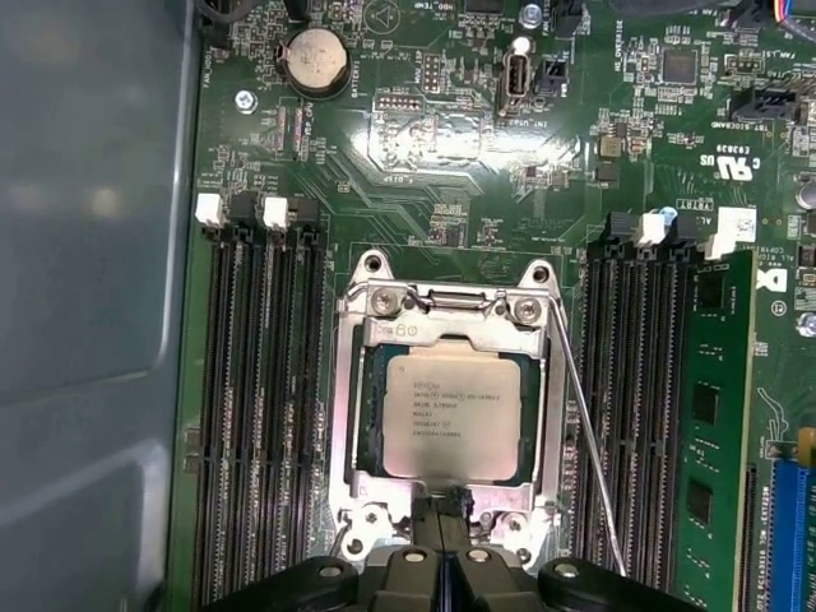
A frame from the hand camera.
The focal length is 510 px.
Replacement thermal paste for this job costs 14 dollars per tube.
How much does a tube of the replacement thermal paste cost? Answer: A tube of the replacement thermal paste costs 14 dollars.
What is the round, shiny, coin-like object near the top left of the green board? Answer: A coin cell battery
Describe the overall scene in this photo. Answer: The photo looks down at a green computer motherboard with a processor sitting in a metal socket frame near the middle. Rows of long dark slots run along both sides of the processor, and a plain grey surface fills the left side. Part of a black gripper reaches in from the bottom edge.
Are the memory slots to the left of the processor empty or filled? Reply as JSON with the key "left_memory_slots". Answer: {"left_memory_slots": "empty"}
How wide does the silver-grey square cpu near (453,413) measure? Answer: 4.4 cm
